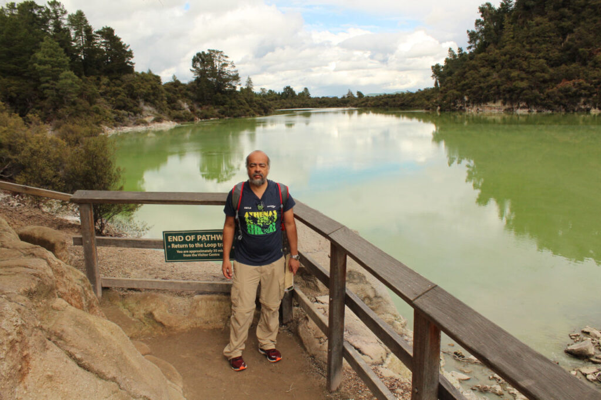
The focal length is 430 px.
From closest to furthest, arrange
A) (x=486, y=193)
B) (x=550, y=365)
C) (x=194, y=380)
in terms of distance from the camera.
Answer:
(x=550, y=365)
(x=194, y=380)
(x=486, y=193)

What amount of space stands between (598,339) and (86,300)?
5919 mm

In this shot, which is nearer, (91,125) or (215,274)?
(215,274)

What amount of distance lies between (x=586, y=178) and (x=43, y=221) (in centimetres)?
1854

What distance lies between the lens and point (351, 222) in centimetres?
1162

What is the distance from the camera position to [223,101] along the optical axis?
78.1 meters

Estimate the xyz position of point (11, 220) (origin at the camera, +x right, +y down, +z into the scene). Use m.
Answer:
(-4.56, 0.33, 6.80)

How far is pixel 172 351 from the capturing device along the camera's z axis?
282 cm

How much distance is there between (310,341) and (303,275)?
141 cm

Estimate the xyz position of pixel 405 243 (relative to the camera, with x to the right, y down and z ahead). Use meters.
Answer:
(2.44, 1.00, 9.97)

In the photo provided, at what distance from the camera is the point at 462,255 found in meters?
9.27

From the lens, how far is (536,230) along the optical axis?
35.6 ft

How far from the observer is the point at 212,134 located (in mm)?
39500

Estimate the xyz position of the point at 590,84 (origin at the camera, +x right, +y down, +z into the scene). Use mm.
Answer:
(39373, -15677, 58625)

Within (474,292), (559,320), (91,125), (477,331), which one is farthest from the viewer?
(91,125)

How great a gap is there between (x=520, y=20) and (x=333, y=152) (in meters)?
70.9

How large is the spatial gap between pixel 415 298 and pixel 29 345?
3.96ft

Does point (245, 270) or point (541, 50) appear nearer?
point (245, 270)

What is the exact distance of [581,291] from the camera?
23.7 ft

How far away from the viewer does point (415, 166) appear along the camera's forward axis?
20.9 metres

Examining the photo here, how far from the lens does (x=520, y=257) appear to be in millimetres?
9070

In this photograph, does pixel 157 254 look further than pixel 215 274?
Yes

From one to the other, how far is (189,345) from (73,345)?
4.96ft
